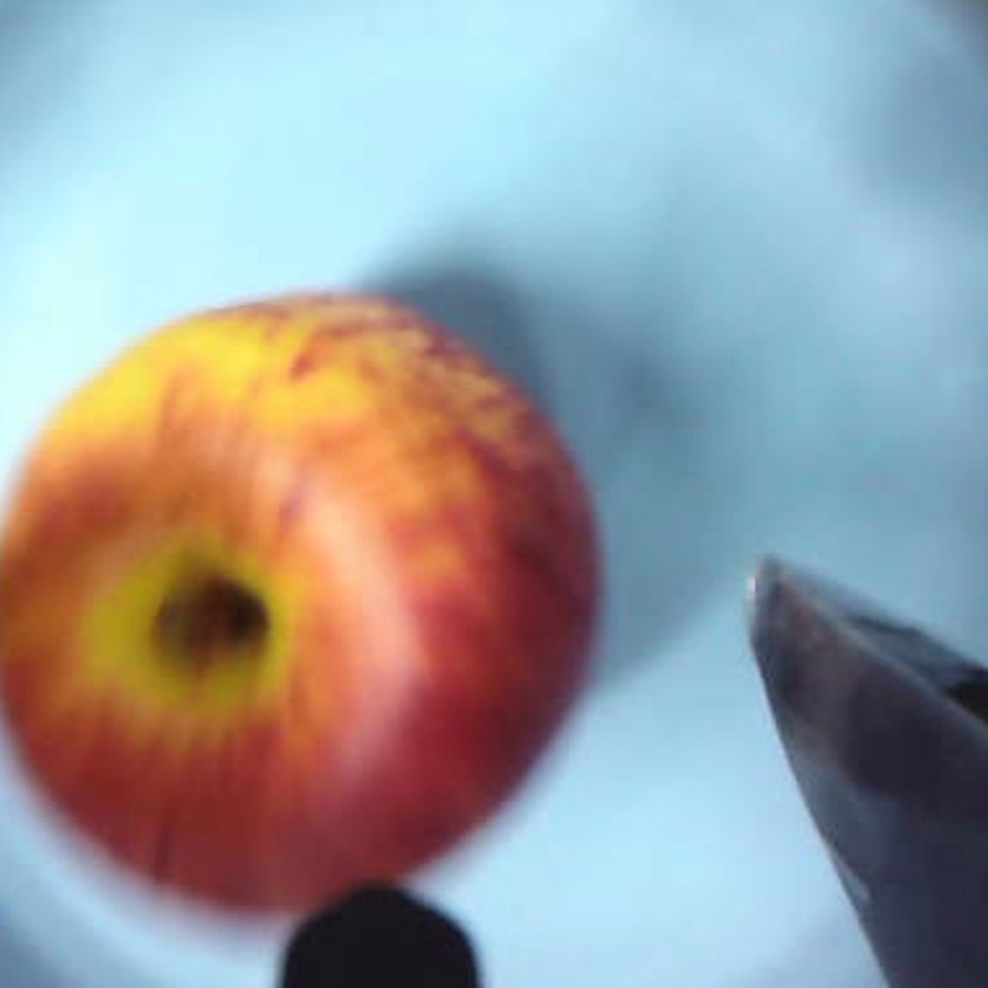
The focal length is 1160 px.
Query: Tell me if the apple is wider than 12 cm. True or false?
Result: false
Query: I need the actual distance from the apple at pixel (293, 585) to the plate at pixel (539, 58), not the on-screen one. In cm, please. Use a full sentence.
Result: The segment joining the apple at pixel (293, 585) and the plate at pixel (539, 58) has a length of 9.3 cm.
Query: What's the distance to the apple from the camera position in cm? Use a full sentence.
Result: From the lens, the apple is about 10.7 cm away.
